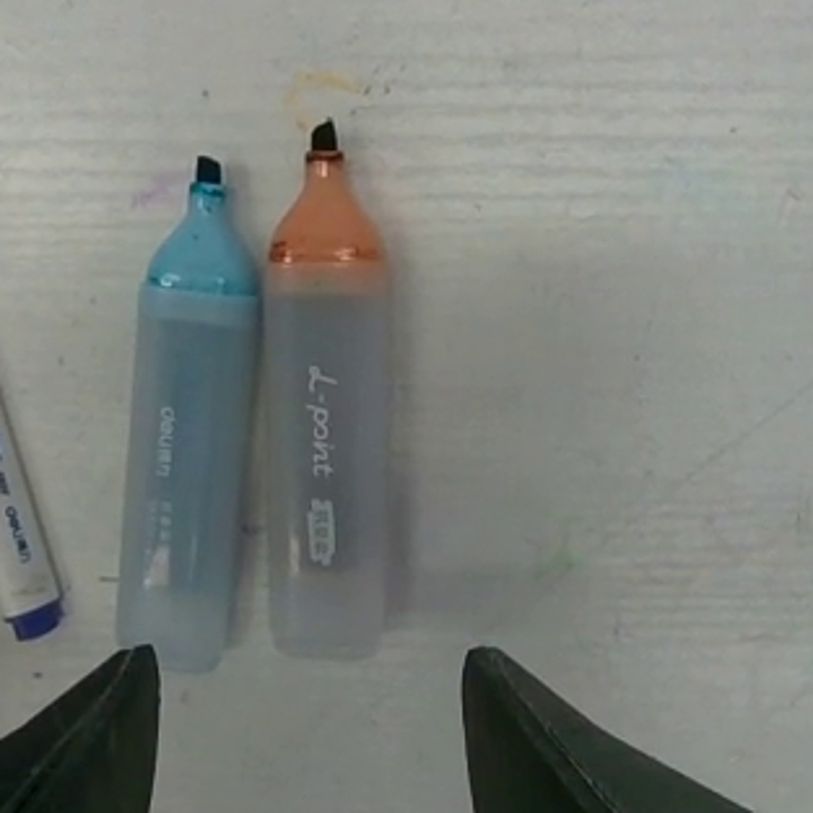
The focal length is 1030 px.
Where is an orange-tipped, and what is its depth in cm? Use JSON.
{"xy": [325, 455], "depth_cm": 19.7}
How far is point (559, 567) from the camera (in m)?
0.205
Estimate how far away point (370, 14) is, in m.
0.189
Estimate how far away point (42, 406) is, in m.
0.218
